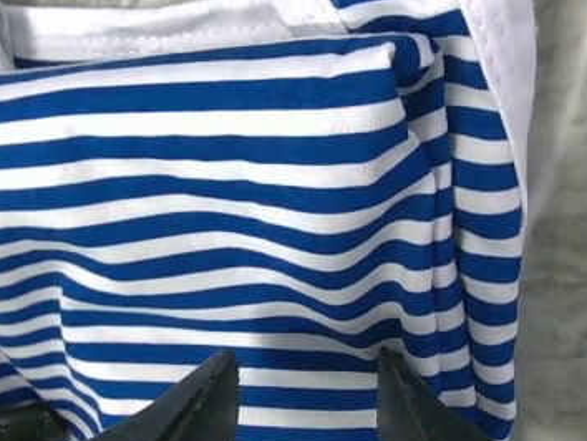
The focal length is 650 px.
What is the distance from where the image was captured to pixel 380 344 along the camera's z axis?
0.453 feet

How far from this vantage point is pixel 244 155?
0.414 ft

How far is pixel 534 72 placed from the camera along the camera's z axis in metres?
0.11

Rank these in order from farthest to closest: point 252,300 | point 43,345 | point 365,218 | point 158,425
point 43,345 → point 252,300 → point 365,218 → point 158,425

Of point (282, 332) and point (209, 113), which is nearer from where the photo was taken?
point (209, 113)

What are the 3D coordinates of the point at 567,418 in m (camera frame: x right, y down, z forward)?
(0.059, 0.043, 0.134)

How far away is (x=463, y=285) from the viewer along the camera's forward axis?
4.97 inches

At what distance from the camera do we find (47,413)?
0.21m

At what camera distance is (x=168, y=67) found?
130 mm

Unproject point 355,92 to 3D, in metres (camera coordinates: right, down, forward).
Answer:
(0.010, -0.021, 0.110)

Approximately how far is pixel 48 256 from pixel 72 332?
0.081ft

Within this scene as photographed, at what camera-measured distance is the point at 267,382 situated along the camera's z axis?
6.04 inches

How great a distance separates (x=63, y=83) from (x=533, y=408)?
4.81 inches

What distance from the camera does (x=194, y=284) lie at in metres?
0.15

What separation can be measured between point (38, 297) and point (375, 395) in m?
0.10

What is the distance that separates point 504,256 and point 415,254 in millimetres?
17

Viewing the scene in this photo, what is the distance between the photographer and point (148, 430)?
96 mm

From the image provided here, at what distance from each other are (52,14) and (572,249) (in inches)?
5.15

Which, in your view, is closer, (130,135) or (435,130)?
(435,130)

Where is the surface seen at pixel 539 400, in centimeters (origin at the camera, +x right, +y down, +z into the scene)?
(5.4, 3.9, 13.6)

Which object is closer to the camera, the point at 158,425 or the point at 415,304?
the point at 158,425

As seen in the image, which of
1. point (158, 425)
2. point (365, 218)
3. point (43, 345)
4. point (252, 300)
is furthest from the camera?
point (43, 345)

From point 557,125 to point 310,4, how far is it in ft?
0.16
